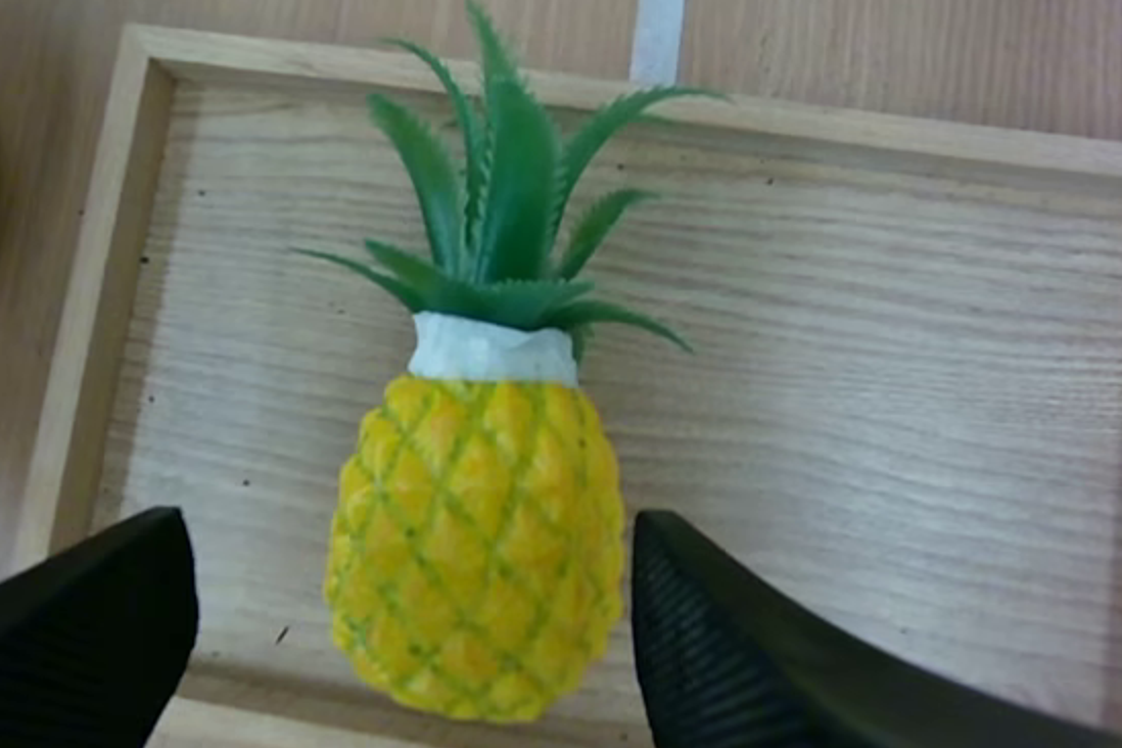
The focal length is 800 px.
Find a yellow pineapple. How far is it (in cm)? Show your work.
Pixel: (479, 538)
Edges: (399, 701), (541, 107)
Apparent size = √((541 − 399)² + (701 − 107)²) = 611 px
Physical size ≈ 10.5 cm
Distance = focal length × physical size / apparent size = 800 × 10.5 / 611 = 13.7 cm
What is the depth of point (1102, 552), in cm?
17.8
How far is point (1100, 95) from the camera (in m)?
0.20
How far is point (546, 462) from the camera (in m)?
0.14
